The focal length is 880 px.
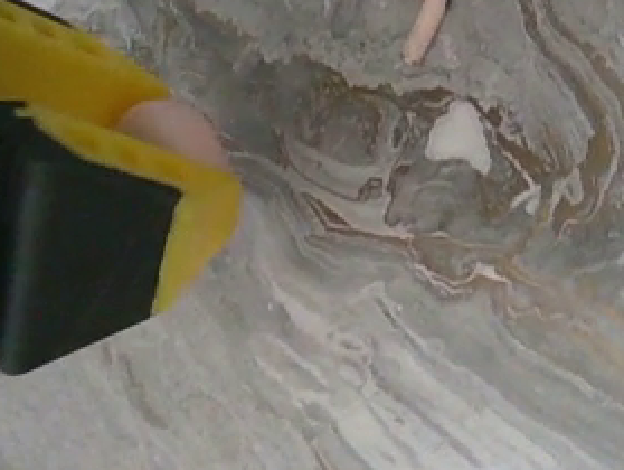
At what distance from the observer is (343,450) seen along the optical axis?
267 mm

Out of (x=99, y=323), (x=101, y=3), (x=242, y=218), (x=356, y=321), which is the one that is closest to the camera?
(x=99, y=323)

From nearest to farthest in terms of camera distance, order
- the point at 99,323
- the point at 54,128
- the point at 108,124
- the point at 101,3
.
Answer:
1. the point at 54,128
2. the point at 99,323
3. the point at 108,124
4. the point at 101,3

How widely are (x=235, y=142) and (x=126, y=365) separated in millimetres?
104

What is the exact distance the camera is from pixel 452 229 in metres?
0.236

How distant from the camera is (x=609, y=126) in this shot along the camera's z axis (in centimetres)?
20.4

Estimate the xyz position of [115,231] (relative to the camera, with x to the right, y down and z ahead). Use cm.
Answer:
(-4.3, -0.1, 19.8)

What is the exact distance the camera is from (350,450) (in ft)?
0.868

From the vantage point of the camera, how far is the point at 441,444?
0.241 m

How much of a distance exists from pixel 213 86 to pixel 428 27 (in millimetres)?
94

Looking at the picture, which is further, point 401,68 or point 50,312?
point 401,68

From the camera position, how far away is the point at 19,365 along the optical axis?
0.203m

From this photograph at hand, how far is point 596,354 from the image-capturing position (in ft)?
0.682

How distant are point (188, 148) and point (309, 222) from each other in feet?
0.178

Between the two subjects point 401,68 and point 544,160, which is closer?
point 544,160

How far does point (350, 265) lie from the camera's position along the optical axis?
26.3 centimetres

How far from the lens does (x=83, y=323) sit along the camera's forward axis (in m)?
0.208

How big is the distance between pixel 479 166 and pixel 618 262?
0.046 metres

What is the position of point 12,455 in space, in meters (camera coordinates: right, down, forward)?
(-0.132, 0.098, 0.405)

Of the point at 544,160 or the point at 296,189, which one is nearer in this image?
the point at 544,160

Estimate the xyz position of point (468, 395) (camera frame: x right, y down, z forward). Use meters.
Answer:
(0.043, 0.043, 0.234)

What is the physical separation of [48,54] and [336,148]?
0.085 m
